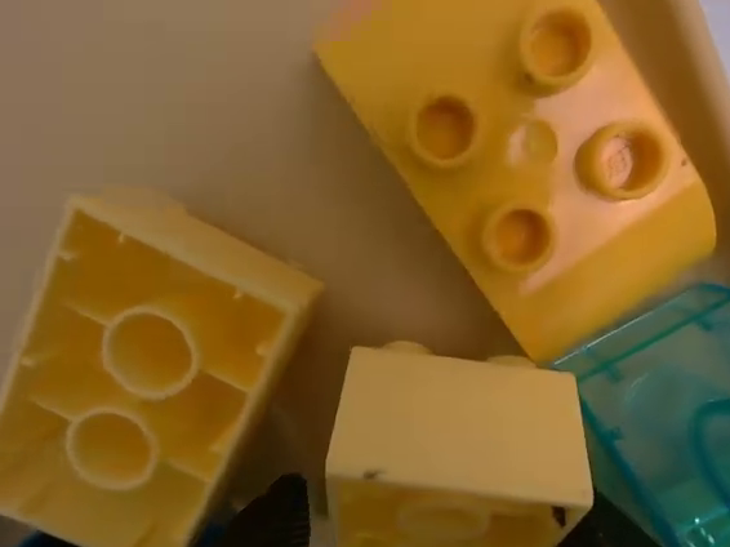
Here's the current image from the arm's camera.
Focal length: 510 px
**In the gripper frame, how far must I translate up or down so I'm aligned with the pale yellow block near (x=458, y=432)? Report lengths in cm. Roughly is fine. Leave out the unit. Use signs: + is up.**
3

